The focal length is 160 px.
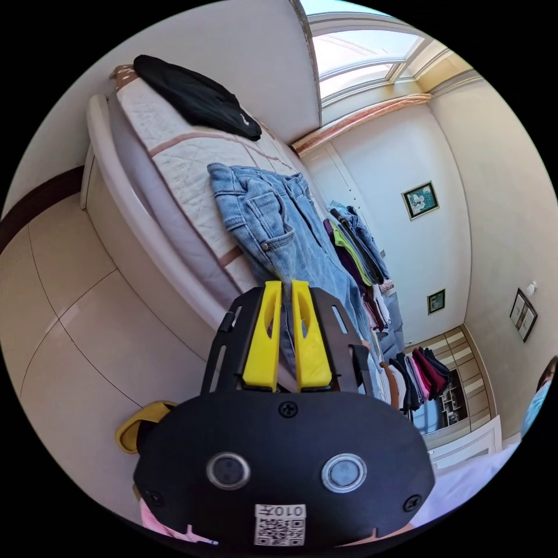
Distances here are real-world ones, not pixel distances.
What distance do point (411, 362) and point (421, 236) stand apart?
2552 mm

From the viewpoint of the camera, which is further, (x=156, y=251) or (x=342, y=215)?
(x=342, y=215)

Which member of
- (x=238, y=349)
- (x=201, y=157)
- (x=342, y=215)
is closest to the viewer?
(x=238, y=349)

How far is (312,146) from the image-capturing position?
1.725 m

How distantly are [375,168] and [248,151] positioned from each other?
2.713 m

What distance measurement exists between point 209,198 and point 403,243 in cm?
326.8

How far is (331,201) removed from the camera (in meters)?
2.384

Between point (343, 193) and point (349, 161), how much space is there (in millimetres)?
546

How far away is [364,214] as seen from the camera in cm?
238.4

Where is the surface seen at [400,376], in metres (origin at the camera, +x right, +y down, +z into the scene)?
(0.837, 0.653, 0.858)

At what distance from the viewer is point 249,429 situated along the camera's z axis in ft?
0.130

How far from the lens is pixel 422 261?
8.063ft

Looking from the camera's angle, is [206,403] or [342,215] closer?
[206,403]

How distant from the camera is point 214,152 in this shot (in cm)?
20.9

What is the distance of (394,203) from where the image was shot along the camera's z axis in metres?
2.121

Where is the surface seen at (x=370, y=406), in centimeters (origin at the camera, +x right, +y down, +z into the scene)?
(3.2, 4.4, 4.4)

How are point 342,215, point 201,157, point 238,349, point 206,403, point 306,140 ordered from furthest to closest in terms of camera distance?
point 306,140
point 342,215
point 201,157
point 238,349
point 206,403

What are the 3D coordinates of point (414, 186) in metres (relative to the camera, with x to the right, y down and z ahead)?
(2.170, -1.609, 1.834)

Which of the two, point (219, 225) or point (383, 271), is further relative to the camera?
point (383, 271)

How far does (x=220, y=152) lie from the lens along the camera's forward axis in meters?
0.219

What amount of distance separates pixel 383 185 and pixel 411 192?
1.677 feet

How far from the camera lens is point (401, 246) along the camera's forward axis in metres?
2.459

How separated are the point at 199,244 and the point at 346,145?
2889 mm
